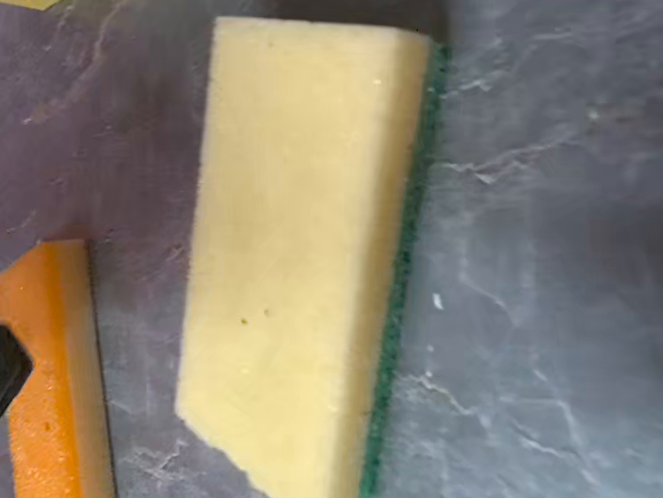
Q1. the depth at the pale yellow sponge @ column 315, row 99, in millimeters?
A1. 154 millimeters

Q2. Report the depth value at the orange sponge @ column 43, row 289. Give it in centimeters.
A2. 28.6 centimeters

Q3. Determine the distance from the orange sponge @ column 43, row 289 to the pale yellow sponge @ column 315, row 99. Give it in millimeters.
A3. 192 millimeters

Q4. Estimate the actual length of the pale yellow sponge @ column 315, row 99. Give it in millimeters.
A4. 114 millimeters

